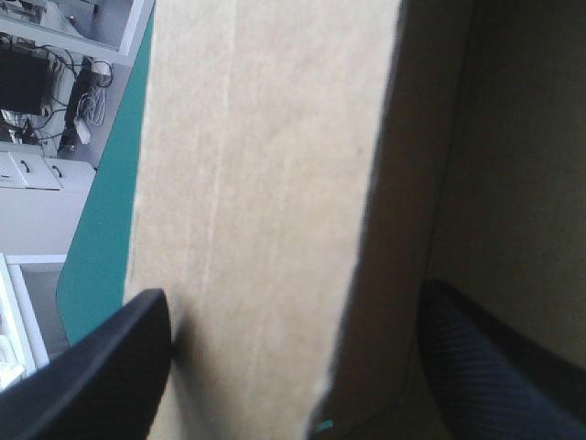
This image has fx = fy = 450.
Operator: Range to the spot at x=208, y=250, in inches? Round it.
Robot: The depth is 5 in.
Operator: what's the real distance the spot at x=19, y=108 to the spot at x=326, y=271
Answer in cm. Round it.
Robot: approx 267 cm
